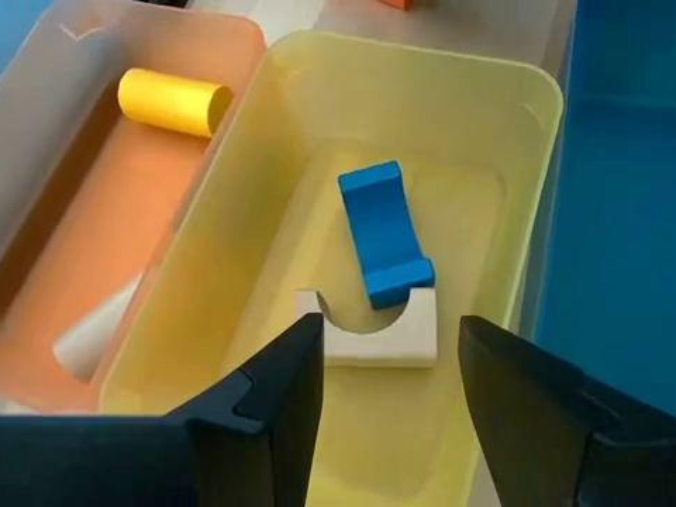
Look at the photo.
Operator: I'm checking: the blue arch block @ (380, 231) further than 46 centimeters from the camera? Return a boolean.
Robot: False
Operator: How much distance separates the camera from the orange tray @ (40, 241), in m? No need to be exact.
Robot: 0.26 meters.
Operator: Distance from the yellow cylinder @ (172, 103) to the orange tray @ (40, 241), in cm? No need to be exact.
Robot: 11 centimeters.
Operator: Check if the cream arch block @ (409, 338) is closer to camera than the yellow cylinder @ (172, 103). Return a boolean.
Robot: True
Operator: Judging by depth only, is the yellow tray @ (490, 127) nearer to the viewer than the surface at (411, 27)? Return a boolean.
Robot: True
